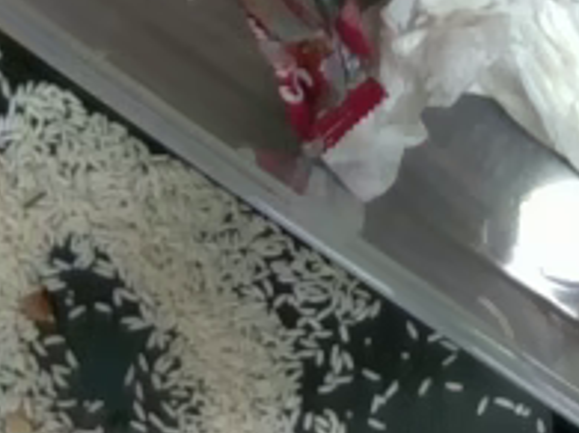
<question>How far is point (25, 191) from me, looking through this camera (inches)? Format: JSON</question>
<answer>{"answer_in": 12.8}</answer>
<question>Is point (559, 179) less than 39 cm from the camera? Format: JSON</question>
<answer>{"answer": true}</answer>
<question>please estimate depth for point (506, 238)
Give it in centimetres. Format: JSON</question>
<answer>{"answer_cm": 30.3}</answer>
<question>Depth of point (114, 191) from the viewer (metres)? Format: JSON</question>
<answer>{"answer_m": 0.321}</answer>
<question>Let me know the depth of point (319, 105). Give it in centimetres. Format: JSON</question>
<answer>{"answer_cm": 27.9}</answer>
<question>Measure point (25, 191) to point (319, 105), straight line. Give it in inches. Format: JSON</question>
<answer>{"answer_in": 4.2}</answer>
